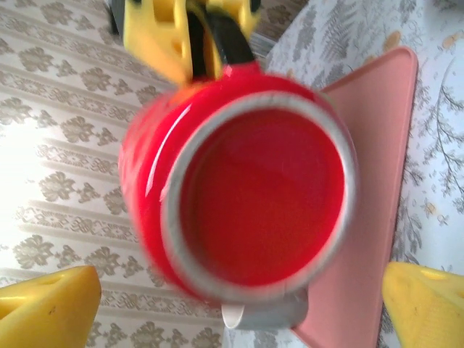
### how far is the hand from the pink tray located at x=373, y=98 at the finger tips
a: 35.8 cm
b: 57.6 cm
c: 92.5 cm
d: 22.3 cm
a

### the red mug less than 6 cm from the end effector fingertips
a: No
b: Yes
b

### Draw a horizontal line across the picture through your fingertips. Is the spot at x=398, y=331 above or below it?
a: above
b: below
b

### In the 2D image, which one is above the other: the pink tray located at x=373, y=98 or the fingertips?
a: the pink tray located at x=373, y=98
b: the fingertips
a

